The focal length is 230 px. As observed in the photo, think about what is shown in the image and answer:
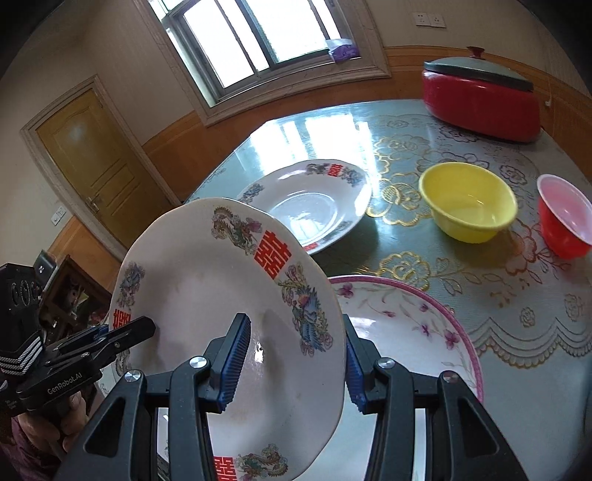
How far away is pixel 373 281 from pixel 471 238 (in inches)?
4.65

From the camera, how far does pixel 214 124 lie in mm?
1491

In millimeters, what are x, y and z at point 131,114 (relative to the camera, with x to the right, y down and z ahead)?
(-1657, -1494, 1564)

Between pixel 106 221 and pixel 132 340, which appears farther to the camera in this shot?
pixel 106 221

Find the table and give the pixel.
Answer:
[500,303]

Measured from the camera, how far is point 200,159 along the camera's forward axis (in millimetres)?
1838

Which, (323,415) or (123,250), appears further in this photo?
(123,250)

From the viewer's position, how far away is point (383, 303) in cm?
17.0

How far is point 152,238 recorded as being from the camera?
157 mm

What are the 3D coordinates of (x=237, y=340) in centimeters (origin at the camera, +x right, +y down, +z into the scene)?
(-2.5, 3.7, 9.8)

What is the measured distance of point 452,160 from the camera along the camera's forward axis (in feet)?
0.917

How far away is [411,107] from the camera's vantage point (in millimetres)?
470

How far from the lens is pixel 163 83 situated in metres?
1.243

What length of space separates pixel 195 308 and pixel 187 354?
3.6cm

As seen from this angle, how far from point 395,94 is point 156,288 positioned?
4.542 ft

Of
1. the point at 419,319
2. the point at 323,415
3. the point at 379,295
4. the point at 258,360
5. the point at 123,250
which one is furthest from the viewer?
the point at 123,250

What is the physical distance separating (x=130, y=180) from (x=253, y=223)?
2664 millimetres

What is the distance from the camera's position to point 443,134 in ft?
1.106
